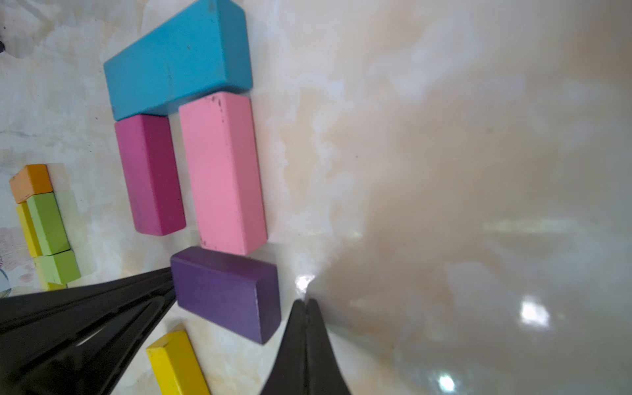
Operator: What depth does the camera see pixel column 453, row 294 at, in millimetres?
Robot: Around 70 mm.
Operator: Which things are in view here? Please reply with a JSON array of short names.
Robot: ["blue block", "magenta block", "pink block", "dark purple block", "yellow blocks", "green blocks", "orange block", "black gripper fingers", "pale marbled surface"]
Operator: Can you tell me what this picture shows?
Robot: It shows colorful rectangular blocks on a shiny, pale marbled surface, with dark pointed gripper fingers reaching in from the bottom and left.
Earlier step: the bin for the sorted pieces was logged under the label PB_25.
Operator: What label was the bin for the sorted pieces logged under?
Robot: The bin was logged under the label PB_25.
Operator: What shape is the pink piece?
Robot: It is a long rectangular block.
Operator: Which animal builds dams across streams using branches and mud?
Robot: Beavers build dams from branches and mud.
